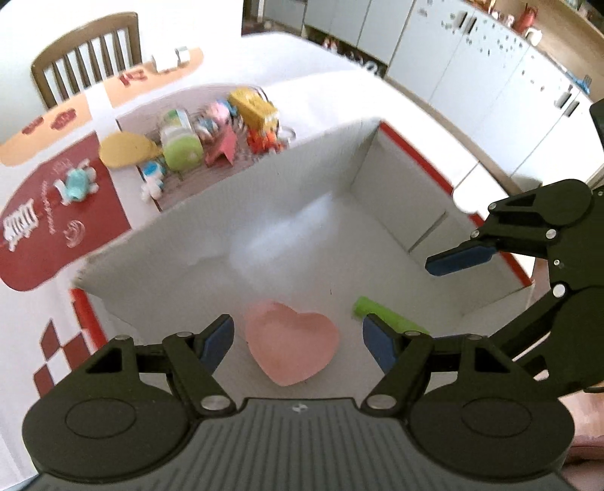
If we cropped this photo down to only its left half, would the blue toy still be in it?
Answer:
yes
If the robot pushed the blue toy sideways toward the green jar, would it push to the right or left, as seen by the camera?
Answer:
right
With zero at the image's left edge, would a horizontal ruler reading at the yellow disc exceed one at the pink star?
Answer:
no
From the camera's view, to catch the pink star before it topples sideways into the yellow disc, put the support on its left or right side?
Answer:
left
